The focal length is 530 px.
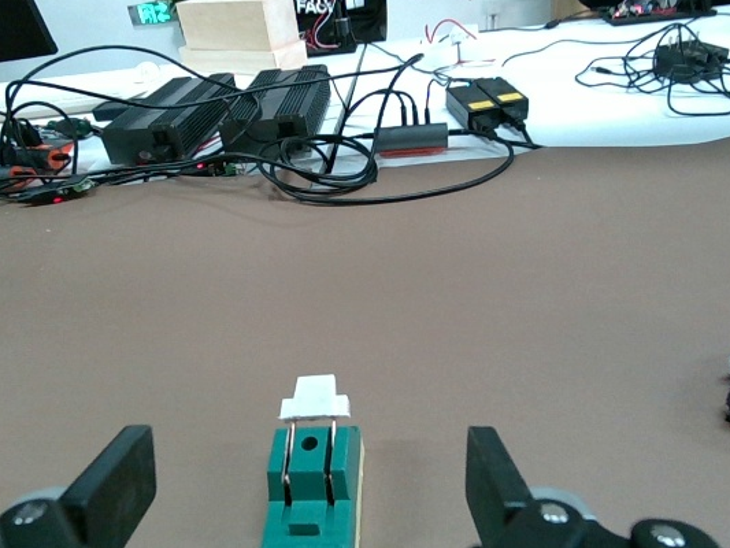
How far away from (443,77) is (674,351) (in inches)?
26.78

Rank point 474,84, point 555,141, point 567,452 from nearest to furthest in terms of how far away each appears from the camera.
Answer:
1. point 567,452
2. point 555,141
3. point 474,84

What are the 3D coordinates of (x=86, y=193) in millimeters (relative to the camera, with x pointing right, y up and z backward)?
(-363, 104, -679)

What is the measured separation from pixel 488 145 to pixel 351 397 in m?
0.422

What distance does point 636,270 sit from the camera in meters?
0.431

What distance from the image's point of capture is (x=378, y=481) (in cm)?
30.6

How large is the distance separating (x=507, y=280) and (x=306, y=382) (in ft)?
0.694

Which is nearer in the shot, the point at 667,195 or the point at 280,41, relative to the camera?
the point at 667,195

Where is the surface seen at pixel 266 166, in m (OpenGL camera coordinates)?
(-0.129, 0.140, -0.685)

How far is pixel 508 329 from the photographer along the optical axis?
0.394 meters

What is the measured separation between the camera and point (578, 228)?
49.0cm

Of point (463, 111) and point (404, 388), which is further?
point (463, 111)

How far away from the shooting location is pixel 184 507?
30.6 centimetres

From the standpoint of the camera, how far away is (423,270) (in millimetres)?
464

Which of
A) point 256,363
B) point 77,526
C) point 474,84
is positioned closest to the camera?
point 77,526

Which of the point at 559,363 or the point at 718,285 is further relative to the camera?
the point at 718,285

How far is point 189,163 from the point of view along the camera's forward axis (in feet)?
2.217

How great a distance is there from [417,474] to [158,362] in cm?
21.9

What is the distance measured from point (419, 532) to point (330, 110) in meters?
0.693

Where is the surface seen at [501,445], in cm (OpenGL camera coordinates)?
(3.5, -4.4, -13.9)

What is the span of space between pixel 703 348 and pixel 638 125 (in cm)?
40.9

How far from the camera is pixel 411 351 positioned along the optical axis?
0.388 meters

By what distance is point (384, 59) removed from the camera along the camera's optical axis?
1.058 metres
